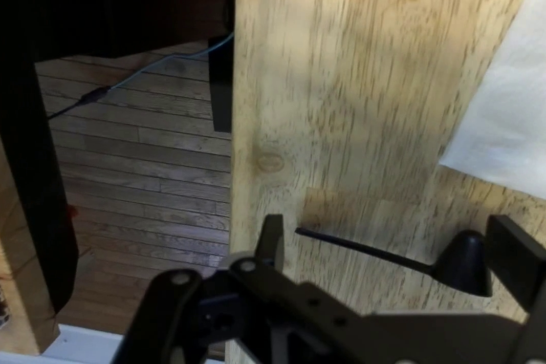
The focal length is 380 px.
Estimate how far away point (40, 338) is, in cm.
38.8
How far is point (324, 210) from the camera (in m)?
0.214
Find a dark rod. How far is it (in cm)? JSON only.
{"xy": [393, 258], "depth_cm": 21.7}
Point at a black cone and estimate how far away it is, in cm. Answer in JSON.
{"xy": [459, 271], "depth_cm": 20.5}
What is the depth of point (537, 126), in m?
0.183
